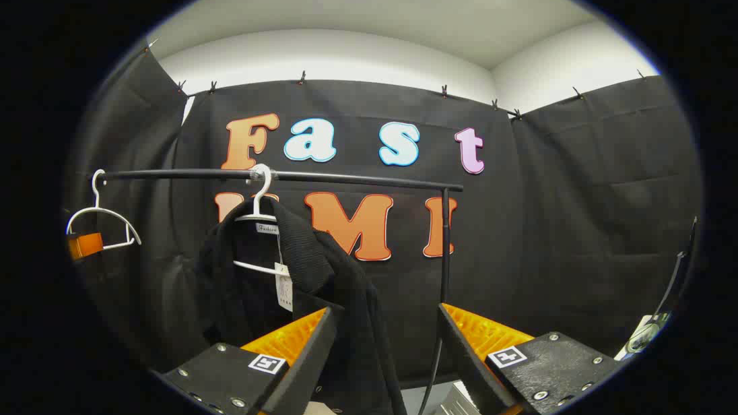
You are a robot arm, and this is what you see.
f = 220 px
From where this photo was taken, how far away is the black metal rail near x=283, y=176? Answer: Maybe 348 millimetres.
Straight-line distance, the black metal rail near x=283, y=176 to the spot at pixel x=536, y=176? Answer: About 1322 millimetres.
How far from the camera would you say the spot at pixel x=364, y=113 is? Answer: Estimated at 954 millimetres.
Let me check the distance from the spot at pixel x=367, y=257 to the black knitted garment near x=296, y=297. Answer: Around 669 millimetres, point to point.
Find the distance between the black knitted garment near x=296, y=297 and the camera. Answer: Approximately 244 millimetres.
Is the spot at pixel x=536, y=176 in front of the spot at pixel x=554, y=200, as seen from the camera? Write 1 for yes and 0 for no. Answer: 0
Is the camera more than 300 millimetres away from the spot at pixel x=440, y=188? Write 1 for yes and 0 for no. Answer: 1
